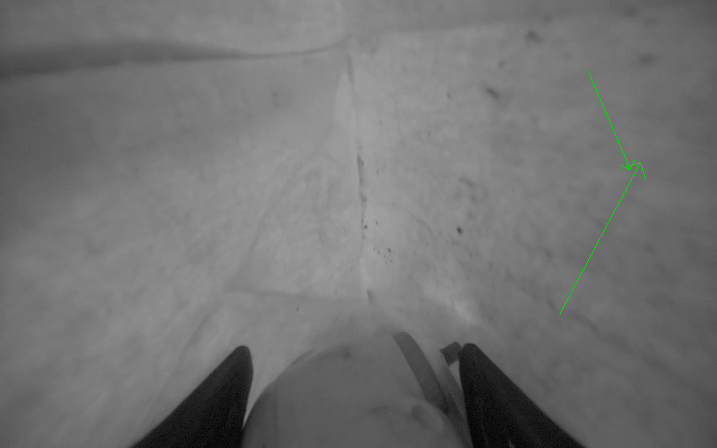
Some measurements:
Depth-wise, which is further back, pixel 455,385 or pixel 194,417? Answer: pixel 455,385
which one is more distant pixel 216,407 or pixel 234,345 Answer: pixel 234,345
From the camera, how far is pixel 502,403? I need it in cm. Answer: 6.9 centimeters
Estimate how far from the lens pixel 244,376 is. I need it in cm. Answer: 9.1 centimeters
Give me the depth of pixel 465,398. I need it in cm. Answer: 9.1 centimeters
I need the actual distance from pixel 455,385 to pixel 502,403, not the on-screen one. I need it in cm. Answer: 2.6 centimeters
